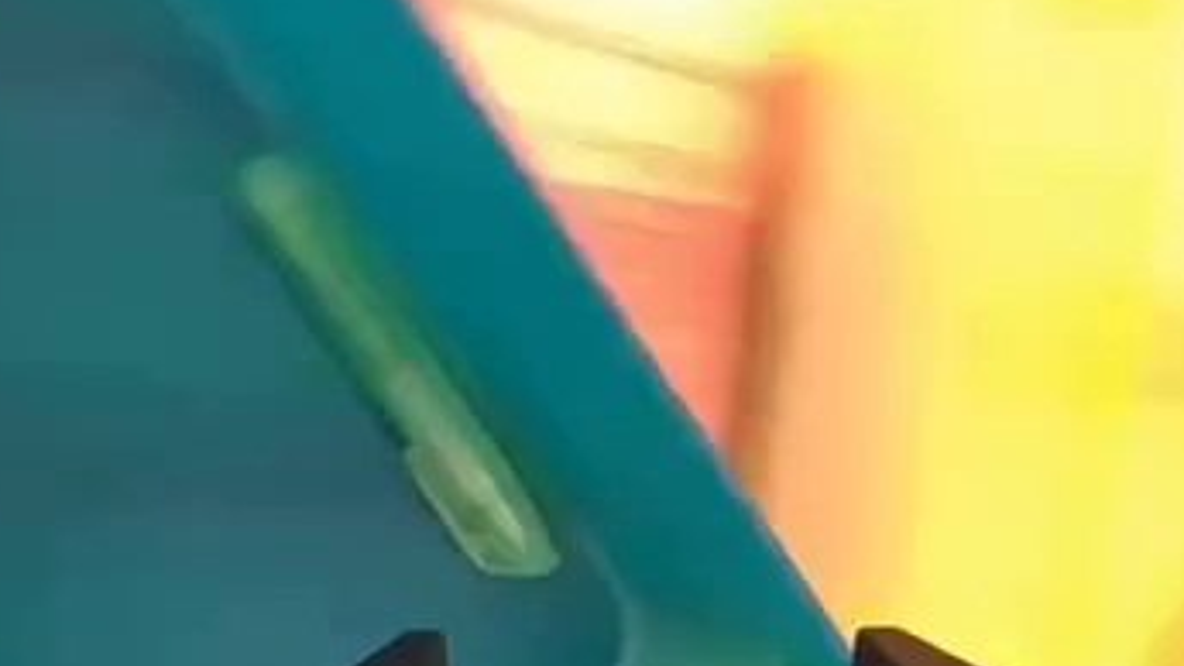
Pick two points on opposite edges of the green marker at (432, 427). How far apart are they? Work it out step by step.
Actual size ≈ 8.8 cm
Edge pixels: (257, 158), (528, 575)
Size in the image = √((528 − 257)² + (575 − 158)²) = 497 px
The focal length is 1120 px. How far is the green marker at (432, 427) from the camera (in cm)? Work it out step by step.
Distance = focal length × actual size ÷ size in the image = 1120 × 8.8 ÷ 497 = 19.8 cm
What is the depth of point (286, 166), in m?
0.189
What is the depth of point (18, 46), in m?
0.175
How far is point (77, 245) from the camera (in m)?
0.183
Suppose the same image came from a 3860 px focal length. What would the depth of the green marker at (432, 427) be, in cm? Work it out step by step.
Distance = focal length × actual size ÷ size in the image = 3860 × 8.8 ÷ 497 = 68.3 cm
